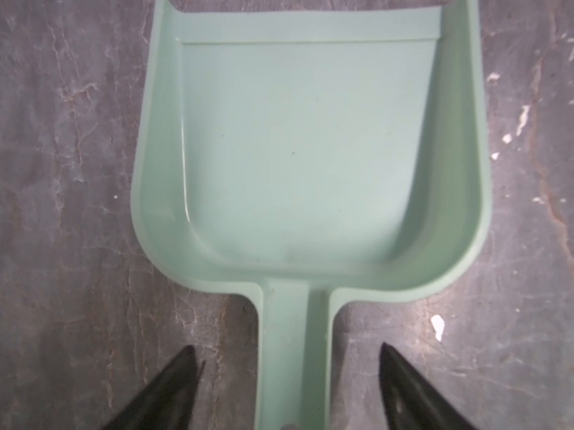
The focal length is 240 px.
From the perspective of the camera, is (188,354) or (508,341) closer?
(188,354)

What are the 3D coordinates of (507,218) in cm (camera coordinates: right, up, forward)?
(10.3, -0.2, 11.2)

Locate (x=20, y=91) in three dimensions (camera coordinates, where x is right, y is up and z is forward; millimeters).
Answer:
(-150, 65, 138)

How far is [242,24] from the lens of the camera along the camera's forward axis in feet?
0.41

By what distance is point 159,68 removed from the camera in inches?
4.65

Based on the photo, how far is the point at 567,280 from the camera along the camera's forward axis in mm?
109

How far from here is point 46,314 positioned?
0.442 feet

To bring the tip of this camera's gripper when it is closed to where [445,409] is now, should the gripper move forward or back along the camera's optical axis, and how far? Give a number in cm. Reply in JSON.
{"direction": "back", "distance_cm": 3.1}

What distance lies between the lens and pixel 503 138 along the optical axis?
11.2 cm

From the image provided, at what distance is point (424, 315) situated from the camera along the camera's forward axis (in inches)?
4.52

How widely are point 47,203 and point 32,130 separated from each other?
0.04m

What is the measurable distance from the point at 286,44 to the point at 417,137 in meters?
0.08

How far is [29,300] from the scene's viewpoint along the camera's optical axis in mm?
136

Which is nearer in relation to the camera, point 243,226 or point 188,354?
point 188,354

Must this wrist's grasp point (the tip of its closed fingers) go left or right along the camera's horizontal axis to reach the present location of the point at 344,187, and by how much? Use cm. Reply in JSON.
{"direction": "right", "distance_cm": 2.7}

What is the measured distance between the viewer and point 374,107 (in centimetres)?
11.5

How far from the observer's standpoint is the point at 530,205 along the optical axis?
0.363ft

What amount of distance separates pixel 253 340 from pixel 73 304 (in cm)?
10.2

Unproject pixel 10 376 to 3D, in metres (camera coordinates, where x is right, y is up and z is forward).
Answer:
(-0.156, -0.085, 0.136)

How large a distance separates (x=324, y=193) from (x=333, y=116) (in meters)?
0.04

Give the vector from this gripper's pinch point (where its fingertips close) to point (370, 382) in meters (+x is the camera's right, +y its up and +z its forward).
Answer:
(0.041, -0.025, 0.023)

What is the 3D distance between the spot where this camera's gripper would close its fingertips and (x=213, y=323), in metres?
0.05

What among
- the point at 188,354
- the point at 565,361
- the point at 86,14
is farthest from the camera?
the point at 86,14

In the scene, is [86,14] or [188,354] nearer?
[188,354]

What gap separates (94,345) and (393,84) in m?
0.20

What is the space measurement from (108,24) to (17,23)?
2.18 inches

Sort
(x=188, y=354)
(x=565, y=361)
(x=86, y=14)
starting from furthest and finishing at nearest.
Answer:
(x=86, y=14) → (x=565, y=361) → (x=188, y=354)
